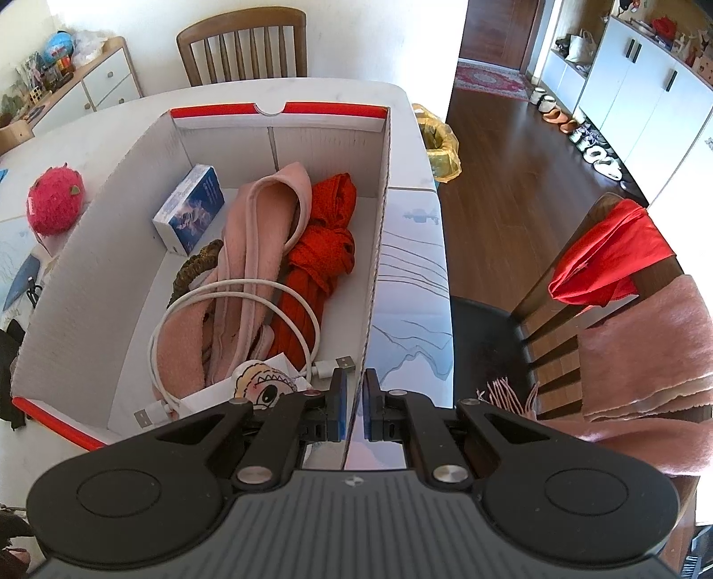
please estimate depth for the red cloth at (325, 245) 23.7 centimetres
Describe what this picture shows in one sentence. A black gripper is positioned over a table holding an open white box with red edging that contains pink and red fabric, a white cable and a small blue and white carton, with chairs and a dark wooden floor around it.
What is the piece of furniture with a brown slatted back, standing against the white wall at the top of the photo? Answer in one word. Chair
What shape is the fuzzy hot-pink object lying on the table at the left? It is roughly round, like a ball.
